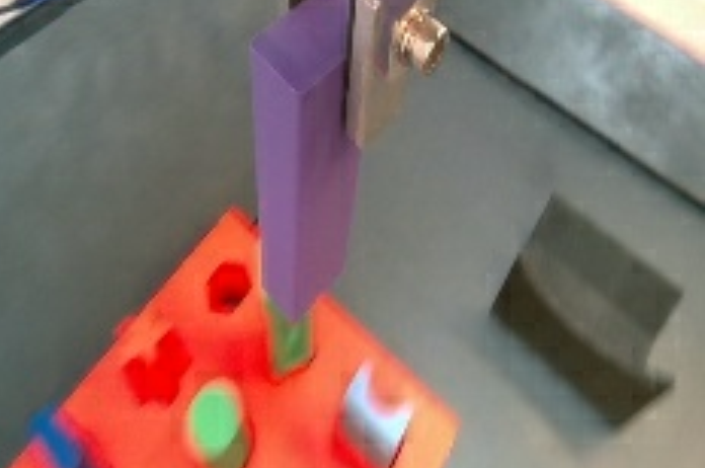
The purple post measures 0.034m across.
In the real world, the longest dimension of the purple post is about 0.102m.
